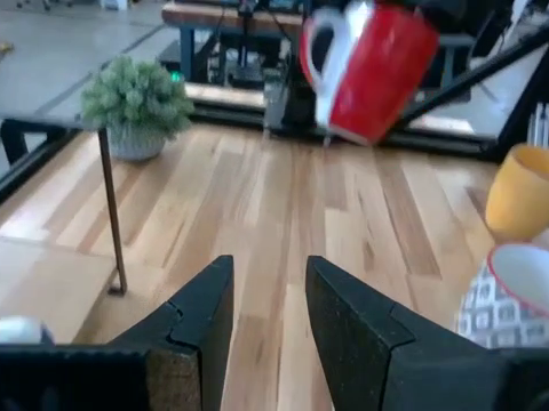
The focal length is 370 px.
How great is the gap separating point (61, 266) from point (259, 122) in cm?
44.9

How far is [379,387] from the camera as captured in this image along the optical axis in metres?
0.065

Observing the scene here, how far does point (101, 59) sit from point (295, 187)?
3.566 m

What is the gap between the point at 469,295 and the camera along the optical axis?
33.3cm

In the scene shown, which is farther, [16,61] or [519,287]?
[16,61]

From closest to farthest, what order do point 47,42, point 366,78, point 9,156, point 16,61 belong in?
point 366,78 → point 9,156 → point 16,61 → point 47,42

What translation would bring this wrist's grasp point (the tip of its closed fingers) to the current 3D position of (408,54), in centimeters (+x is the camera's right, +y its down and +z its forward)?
(10.9, -14.4, 20.5)

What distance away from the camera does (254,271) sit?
1.335 feet

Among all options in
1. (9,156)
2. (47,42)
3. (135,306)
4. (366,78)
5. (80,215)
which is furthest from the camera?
(47,42)

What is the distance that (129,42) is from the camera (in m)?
3.895

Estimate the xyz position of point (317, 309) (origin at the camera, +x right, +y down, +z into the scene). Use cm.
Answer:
(1.1, 2.6, 9.5)

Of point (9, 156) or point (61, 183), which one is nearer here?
point (61, 183)

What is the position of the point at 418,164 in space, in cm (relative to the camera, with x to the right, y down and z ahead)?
(24.1, -6.9, 65.0)

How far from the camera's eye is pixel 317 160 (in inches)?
24.56

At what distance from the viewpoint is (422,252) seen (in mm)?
470

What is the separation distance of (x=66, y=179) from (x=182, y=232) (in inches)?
7.75

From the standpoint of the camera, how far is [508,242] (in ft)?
1.667

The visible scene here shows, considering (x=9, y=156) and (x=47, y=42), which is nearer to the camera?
(x=9, y=156)

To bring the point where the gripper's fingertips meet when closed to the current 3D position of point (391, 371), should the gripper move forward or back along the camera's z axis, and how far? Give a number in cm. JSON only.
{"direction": "back", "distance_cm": 4.8}

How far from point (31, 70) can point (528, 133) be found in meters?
3.630

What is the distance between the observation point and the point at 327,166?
0.610m

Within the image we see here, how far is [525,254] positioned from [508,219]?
189 millimetres

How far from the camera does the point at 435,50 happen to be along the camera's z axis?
1.072 ft

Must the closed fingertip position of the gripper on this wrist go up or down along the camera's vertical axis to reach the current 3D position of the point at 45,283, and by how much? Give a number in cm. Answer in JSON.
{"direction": "down", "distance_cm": 4.7}

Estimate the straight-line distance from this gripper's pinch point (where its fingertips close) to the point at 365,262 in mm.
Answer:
352

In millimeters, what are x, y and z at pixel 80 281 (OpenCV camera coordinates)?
(-168, 66, 306)

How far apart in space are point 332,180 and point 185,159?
23.0 cm
